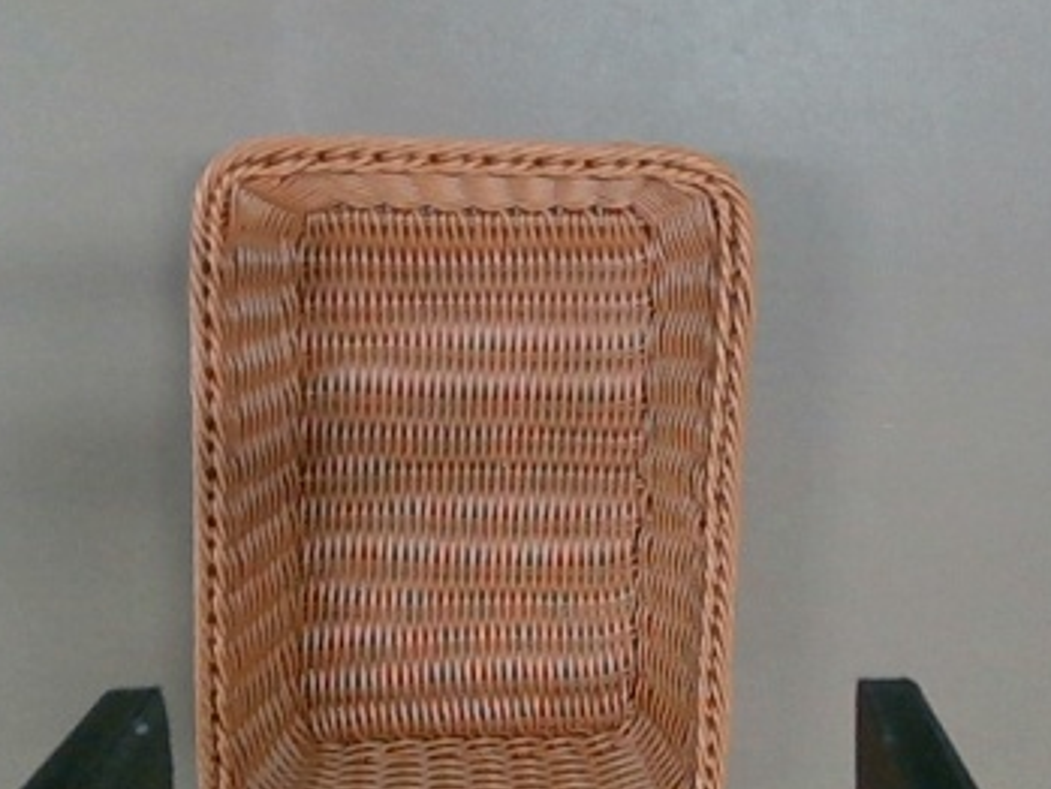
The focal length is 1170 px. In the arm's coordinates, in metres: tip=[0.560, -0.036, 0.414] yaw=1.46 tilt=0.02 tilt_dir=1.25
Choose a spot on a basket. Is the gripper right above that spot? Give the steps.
Basket: at (468, 350)
Spot straight below the gripper: (541, 300)
Error right in the picture ≈ -0.037 m
Error up in the picture ≈ -0.024 m
Picture right, in the arm's axes = (cos(yaw), sin(yaw)) = (cos(1.46), sin(1.46)) = (0.111, 0.994)
Picture up, in the arm's axes = (-sin(yaw), cos(yaw)) = (-0.994, 0.111)
Move = error right · picture right + error up · picture up = -0.037 · (0.111, 0.994) + (-0.024) · (-0.994, 0.111) = (0.020, -0.039) m
Goal = tip + move = (0.560, -0.036) + (0.020, -0.039) = (0.580, -0.075) m
Distance to move = √(0.020² + (-0.039)²) = 0.044 m
Lined up (within 0.02 m)? 0.044 ≥ 0.02, so no
